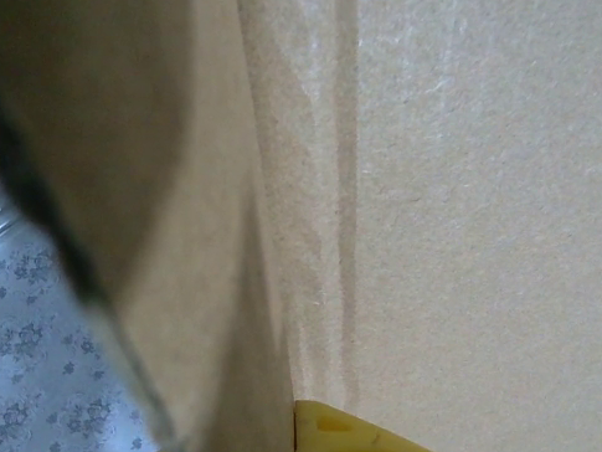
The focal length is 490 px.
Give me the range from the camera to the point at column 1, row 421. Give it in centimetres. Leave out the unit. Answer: 50.2
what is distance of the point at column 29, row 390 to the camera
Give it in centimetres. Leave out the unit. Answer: 51.7
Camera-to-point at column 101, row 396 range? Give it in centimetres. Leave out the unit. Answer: 53.7
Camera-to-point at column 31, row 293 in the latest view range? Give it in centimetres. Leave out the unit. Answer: 54.4
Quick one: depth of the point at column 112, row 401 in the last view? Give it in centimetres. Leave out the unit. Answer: 53.9
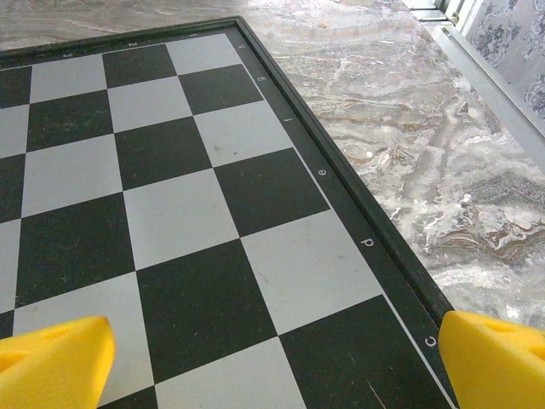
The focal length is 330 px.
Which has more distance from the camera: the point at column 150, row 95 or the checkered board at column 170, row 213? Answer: point at column 150, row 95
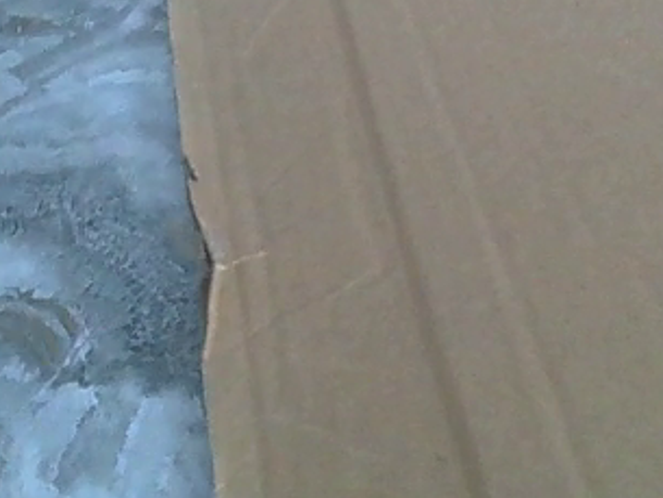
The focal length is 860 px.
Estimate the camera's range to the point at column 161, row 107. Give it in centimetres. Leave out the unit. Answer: 22.8
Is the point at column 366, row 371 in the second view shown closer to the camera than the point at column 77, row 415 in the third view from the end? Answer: yes
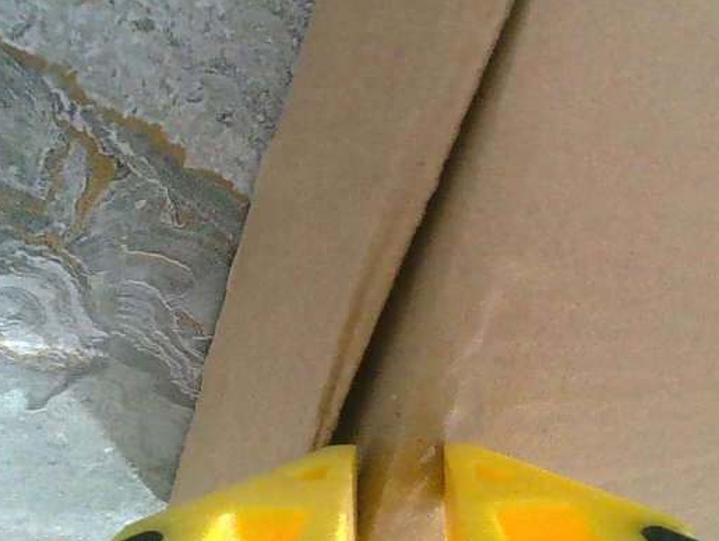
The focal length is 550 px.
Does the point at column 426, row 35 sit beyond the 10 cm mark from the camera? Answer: no
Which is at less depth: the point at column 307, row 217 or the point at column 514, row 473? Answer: point at column 514, row 473
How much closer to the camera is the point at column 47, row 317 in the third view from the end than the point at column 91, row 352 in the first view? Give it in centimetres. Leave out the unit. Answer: 43.7
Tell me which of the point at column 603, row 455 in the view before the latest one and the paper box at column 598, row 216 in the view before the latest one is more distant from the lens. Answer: paper box at column 598, row 216 in the view before the latest one
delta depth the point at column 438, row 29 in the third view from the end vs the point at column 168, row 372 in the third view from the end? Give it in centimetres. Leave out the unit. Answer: 27.1
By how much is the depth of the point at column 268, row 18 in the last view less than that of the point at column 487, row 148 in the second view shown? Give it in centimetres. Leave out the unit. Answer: 11.5
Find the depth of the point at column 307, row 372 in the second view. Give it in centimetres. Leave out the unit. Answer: 10.2
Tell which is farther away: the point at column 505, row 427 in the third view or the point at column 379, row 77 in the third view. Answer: point at column 379, row 77 in the third view
